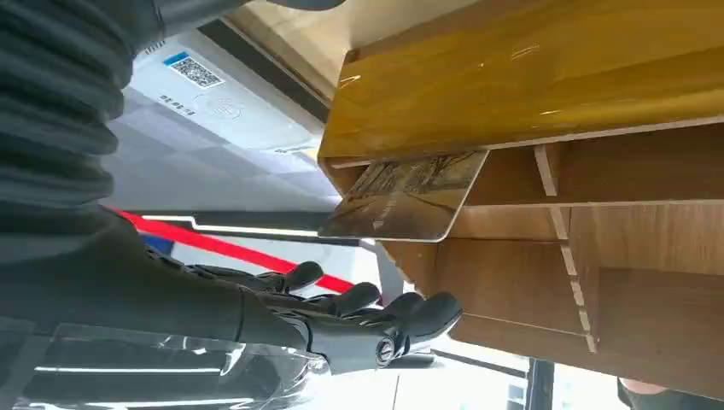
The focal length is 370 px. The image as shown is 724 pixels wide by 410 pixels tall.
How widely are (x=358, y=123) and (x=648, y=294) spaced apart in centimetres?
18.8

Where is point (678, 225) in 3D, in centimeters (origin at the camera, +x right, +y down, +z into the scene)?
(15.4, 0.9, 17.8)

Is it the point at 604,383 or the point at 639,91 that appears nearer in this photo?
the point at 639,91

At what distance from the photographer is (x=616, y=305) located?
21.1 cm

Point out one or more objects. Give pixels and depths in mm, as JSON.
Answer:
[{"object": "QR label", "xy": [198, 72], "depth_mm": 195}, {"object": "patterned card", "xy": [401, 199], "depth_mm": 131}]

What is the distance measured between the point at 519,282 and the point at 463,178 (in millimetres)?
132

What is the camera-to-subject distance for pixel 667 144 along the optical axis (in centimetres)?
12.4

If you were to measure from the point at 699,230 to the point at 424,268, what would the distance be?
14.5 cm

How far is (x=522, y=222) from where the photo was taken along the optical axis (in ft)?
0.731

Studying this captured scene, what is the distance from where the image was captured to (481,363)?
10.679 ft

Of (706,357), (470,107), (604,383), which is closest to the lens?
(470,107)

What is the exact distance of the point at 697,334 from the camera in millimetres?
188

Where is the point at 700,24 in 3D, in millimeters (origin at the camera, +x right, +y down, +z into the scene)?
(90, -49, 98)

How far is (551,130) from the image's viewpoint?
116 mm

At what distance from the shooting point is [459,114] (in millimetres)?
139

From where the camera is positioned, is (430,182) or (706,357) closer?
(430,182)

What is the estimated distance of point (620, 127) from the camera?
10.5 centimetres
